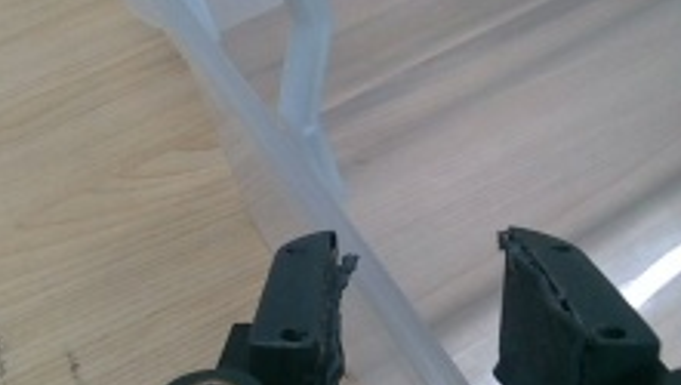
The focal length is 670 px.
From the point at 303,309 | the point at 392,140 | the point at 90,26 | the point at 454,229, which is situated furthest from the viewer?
the point at 90,26

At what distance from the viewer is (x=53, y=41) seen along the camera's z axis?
29.5cm

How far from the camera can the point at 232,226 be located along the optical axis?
232mm

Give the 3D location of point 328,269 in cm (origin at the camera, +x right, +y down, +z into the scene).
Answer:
(-0.2, 1.1, 9.7)

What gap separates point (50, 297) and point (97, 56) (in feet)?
0.37

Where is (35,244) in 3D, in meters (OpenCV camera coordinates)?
(-0.107, 0.019, 0.233)

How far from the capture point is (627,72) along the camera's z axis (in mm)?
261

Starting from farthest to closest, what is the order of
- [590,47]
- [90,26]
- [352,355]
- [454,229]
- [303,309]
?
[90,26]
[590,47]
[454,229]
[352,355]
[303,309]

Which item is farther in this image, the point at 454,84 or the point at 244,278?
the point at 454,84

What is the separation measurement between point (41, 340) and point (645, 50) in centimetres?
24.7

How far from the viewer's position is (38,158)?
0.26m

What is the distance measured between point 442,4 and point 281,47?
0.07 meters

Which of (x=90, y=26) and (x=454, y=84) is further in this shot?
(x=90, y=26)

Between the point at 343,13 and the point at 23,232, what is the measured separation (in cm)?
15.6

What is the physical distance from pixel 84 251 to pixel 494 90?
162 mm

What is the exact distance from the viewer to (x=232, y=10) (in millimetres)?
297

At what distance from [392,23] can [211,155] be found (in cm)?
9.7

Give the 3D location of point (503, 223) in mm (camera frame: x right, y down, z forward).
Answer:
(55, 11, 225)

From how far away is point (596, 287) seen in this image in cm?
8.5

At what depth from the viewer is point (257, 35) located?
288 mm

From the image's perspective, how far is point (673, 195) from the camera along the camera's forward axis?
0.744 ft

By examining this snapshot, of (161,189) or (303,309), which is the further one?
(161,189)

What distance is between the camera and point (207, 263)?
22.4cm
